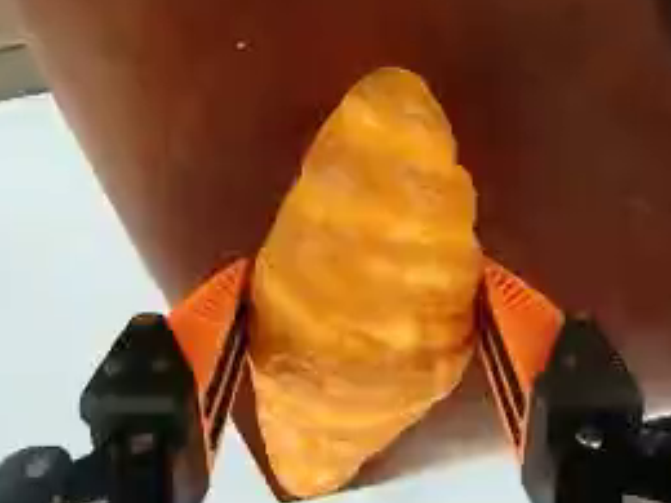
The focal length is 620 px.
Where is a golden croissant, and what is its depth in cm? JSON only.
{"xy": [370, 261], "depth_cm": 15.9}
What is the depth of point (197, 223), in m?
0.245
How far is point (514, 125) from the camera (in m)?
0.221
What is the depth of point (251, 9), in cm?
21.4
